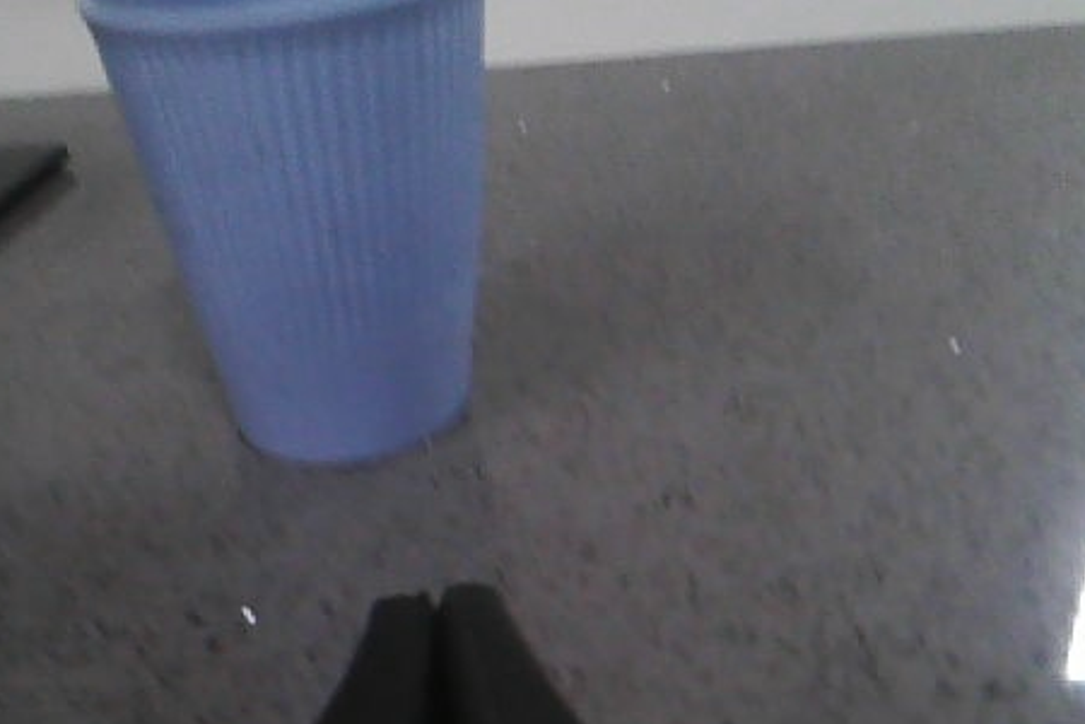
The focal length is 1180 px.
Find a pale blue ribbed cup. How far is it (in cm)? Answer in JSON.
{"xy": [297, 76], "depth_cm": 21.0}
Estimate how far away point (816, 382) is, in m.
0.28
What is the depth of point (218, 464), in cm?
27.6
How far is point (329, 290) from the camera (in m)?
0.24
